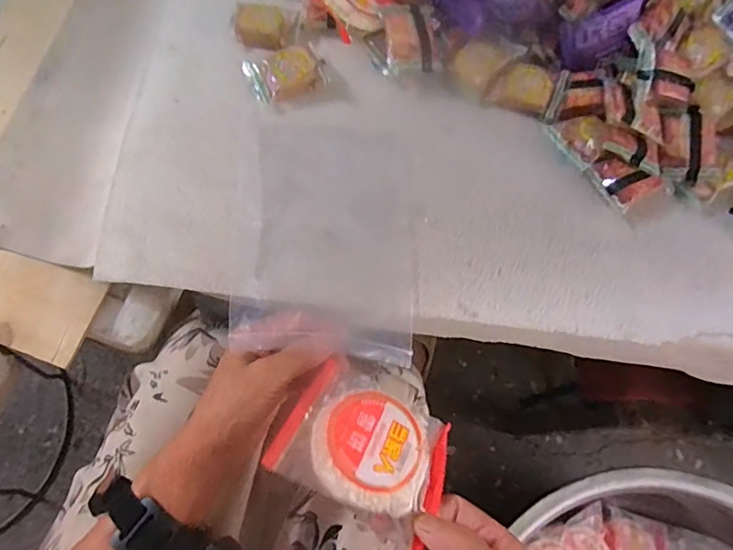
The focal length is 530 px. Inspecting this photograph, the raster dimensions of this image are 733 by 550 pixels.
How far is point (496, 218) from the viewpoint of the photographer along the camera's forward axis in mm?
464

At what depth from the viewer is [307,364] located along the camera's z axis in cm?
37.2

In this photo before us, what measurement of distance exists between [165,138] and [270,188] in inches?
3.85

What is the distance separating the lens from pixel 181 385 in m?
0.386

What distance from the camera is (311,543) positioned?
1.335 ft

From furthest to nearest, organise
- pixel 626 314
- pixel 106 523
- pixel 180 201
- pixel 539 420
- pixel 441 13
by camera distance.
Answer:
pixel 539 420, pixel 441 13, pixel 626 314, pixel 180 201, pixel 106 523

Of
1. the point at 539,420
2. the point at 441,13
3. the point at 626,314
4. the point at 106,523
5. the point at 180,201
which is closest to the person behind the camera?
the point at 106,523

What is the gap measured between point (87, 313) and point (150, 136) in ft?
0.512

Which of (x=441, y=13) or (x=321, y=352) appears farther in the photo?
(x=441, y=13)

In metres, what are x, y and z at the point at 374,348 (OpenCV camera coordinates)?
(0.004, 0.053, 0.388)

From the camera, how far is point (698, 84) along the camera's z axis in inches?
20.21

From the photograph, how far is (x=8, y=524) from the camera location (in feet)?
2.185

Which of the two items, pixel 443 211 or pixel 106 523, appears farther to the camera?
pixel 443 211

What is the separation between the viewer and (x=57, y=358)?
390 mm

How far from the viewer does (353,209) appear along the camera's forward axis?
1.439 ft

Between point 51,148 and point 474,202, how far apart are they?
1.223ft

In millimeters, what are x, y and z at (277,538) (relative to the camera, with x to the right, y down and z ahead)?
(-70, 203, 401)

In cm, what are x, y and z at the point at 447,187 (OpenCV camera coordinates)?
(6.6, -7.5, 46.3)

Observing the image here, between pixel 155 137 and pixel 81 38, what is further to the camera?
pixel 81 38

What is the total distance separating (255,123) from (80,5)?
0.232 m

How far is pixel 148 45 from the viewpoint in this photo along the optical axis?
0.456 m

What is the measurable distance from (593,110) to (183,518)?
0.471 meters

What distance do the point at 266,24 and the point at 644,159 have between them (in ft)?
1.126
